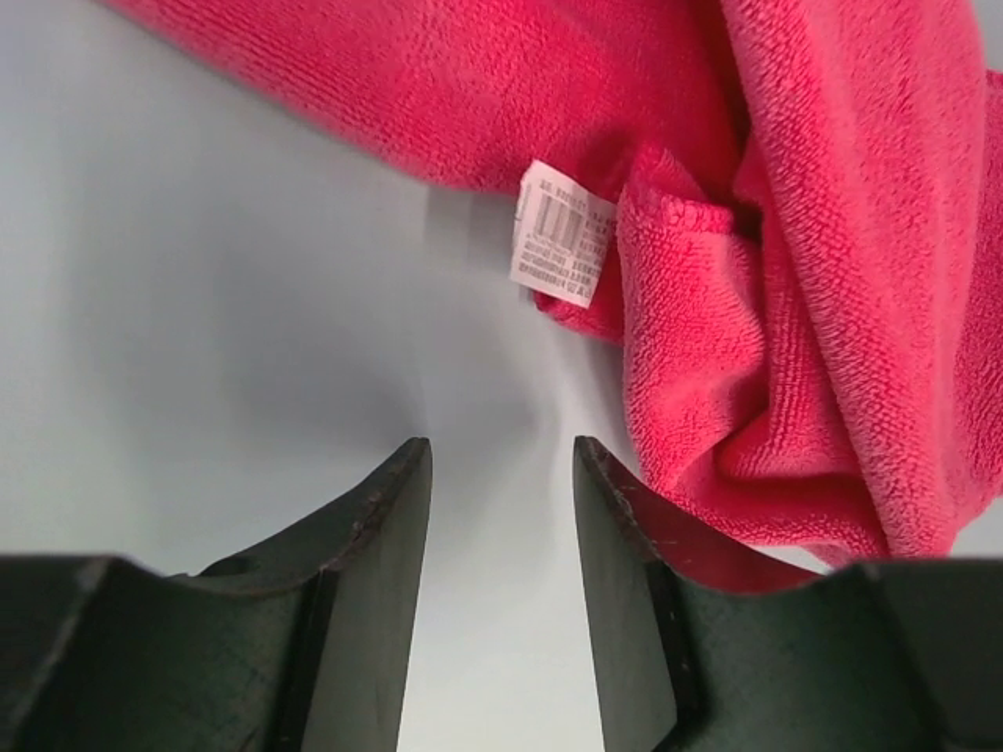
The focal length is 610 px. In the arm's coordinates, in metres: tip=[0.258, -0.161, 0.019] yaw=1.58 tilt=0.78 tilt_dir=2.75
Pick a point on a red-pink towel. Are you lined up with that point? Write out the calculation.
Red-pink towel: at (795, 152)
Where the gripper would land, going straight down: (485, 434)
Offset right in the image: about 0.050 m
Offset up in the image: about 0.065 m
Image right, in the arm's axes = (cos(yaw), sin(yaw)) = (cos(1.58), sin(1.58)) = (-0.009, 1.000)
Image up, in the arm's axes = (-sin(yaw), cos(yaw)) = (-1.000, -0.009)
Move = offset right * image right + offset up * image up = 0.050 * (-0.009, 1.000) + 0.065 * (-1.000, -0.009) = (-0.065, 0.049) m
New position = tip + move = (0.258, -0.161) + (-0.065, 0.049) = (0.193, -0.112) m
Length of the move = sqrt((-0.065)^2 + 0.049^2) = 0.081 m
Lined up (within 0.02 m)? 0.081 >= 0.02, so no
